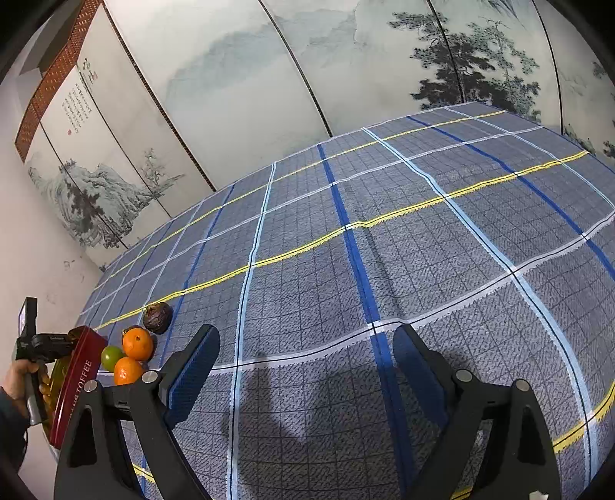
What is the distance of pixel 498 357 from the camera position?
8.7 cm

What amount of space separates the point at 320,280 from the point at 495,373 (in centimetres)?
14.3

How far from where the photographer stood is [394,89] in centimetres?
57.6

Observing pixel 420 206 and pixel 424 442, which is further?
pixel 420 206

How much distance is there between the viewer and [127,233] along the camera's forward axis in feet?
4.003

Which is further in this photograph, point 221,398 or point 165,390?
point 221,398

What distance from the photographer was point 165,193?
1.014 m

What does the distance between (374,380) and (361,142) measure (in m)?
0.388

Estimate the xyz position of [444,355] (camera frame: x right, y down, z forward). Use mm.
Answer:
(75, 51, 105)

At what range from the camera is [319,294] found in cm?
17.8

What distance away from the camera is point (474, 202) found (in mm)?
171

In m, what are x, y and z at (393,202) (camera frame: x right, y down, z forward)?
(0.088, -0.059, 0.221)

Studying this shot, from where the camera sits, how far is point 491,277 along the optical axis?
12.0cm

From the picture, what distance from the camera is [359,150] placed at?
35.3 cm

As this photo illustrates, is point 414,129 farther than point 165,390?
Yes

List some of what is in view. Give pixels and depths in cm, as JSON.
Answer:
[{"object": "plaid table", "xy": [384, 231], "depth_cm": 19.7}]

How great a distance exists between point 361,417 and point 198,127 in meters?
0.924

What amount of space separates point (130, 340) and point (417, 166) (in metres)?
0.389
